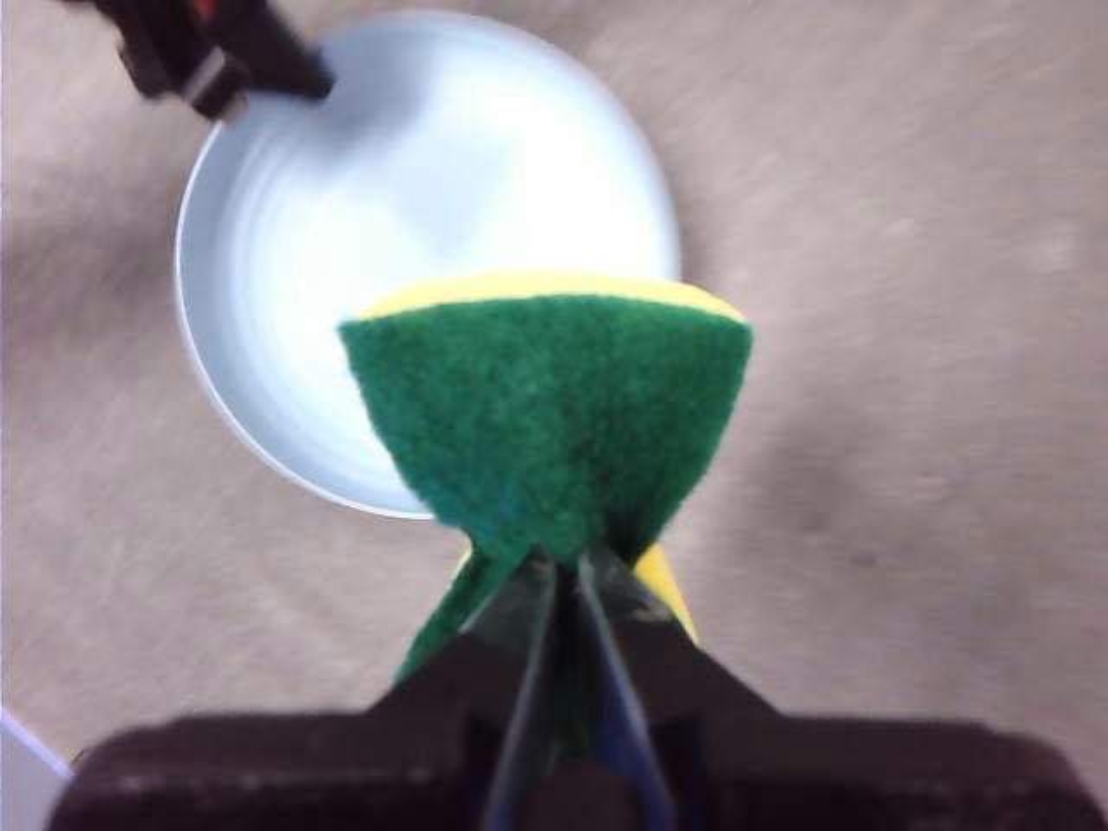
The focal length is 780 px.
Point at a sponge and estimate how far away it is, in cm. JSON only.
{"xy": [551, 407], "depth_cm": 12.9}
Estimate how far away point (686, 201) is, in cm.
39.7
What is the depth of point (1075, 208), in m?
0.391
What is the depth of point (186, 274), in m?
0.343
